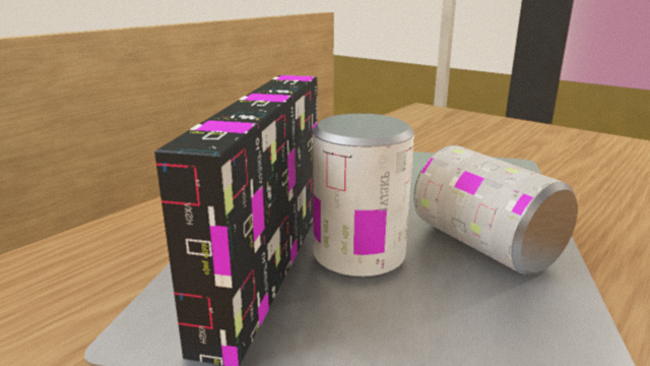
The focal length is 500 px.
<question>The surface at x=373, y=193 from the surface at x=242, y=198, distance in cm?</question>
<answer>~10.7 cm</answer>
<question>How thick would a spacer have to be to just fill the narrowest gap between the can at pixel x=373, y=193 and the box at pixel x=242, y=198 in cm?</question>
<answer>~1.3 cm</answer>
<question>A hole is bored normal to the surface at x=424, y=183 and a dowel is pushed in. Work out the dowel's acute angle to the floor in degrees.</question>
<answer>~20°</answer>
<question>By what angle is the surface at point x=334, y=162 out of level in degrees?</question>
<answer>~90°</answer>
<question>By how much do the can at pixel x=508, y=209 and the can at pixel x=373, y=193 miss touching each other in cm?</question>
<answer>~2.5 cm</answer>
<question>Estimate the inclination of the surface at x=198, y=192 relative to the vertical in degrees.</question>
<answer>~0°</answer>
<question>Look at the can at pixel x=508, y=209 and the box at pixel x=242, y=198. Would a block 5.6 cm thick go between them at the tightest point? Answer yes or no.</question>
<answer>Yes</answer>
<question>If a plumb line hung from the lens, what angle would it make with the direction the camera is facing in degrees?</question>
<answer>~68°</answer>
